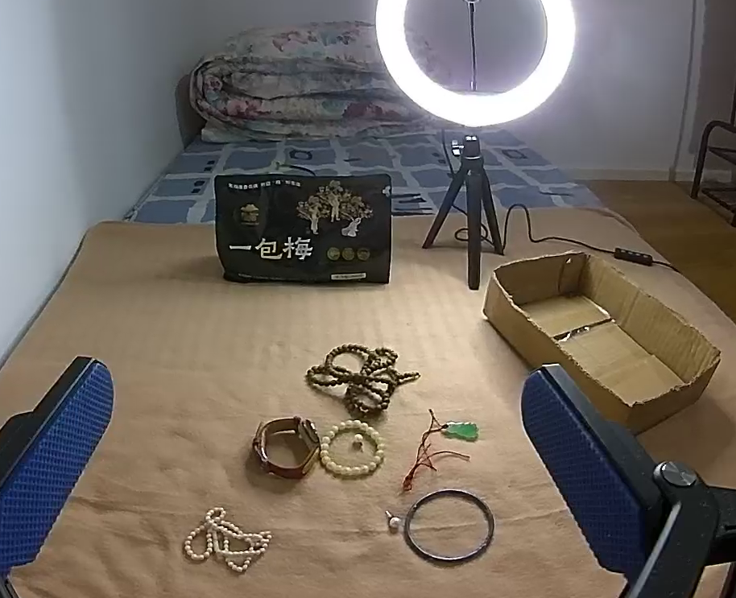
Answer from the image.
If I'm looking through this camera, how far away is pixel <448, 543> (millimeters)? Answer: 360 mm
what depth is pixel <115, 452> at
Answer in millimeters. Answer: 409 mm
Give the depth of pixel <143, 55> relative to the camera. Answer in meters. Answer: 0.953 m
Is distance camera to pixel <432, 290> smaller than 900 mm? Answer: yes
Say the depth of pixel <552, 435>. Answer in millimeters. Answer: 104 mm
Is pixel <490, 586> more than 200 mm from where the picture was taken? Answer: yes
